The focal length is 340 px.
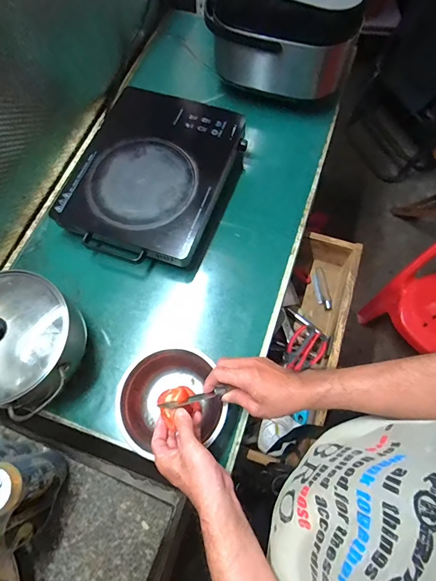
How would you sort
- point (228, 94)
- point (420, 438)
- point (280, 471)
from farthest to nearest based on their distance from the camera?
point (228, 94), point (280, 471), point (420, 438)

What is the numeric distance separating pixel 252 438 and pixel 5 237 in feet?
2.231

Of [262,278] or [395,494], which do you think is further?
[262,278]

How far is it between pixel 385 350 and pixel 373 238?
1.929ft

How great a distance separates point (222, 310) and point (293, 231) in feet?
0.837

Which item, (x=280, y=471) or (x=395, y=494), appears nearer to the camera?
(x=395, y=494)

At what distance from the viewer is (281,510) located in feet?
1.299

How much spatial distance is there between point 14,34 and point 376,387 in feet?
2.800

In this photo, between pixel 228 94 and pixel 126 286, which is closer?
pixel 126 286

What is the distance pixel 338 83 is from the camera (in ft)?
2.718

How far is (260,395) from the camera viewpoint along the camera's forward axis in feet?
1.495

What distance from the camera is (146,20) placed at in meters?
0.977

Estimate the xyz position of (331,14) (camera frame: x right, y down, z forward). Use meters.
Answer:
(0.230, -0.559, 0.683)

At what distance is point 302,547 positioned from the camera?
0.364 metres

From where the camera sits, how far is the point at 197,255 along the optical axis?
0.696m

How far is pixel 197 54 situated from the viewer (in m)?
1.023

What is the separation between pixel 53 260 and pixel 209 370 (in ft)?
1.329

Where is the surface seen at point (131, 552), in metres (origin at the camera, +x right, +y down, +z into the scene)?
(-0.143, 0.432, 0.554)

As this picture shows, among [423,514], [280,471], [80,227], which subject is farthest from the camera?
[80,227]

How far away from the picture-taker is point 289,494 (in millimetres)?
399

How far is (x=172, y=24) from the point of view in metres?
1.097

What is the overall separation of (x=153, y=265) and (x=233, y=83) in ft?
1.756

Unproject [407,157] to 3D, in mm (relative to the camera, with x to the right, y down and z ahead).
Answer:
(1086, -765, 1933)
